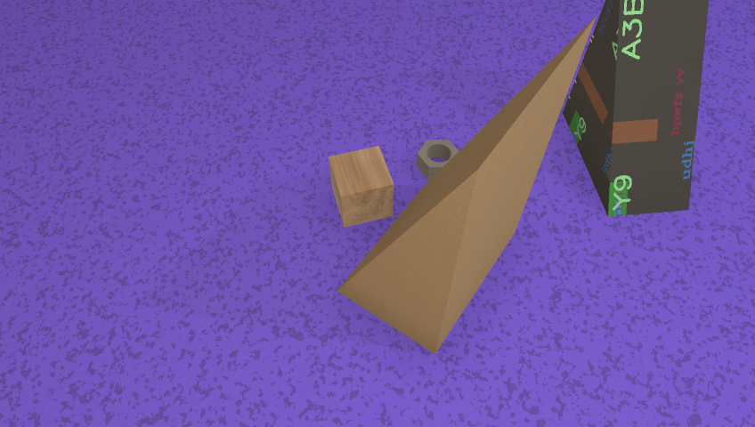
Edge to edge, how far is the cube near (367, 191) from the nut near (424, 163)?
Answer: approximately 36 millimetres
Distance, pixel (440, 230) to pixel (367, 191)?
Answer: approximately 152 millimetres
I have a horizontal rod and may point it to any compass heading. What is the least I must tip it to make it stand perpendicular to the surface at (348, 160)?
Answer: approximately 90 degrees
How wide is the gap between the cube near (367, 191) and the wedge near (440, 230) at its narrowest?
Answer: approximately 4 millimetres
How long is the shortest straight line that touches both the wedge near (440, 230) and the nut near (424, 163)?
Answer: approximately 7 millimetres
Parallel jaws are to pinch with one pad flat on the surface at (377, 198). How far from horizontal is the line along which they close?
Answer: approximately 0 degrees
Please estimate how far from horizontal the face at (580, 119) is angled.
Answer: approximately 90 degrees
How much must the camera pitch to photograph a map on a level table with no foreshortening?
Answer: approximately 36 degrees
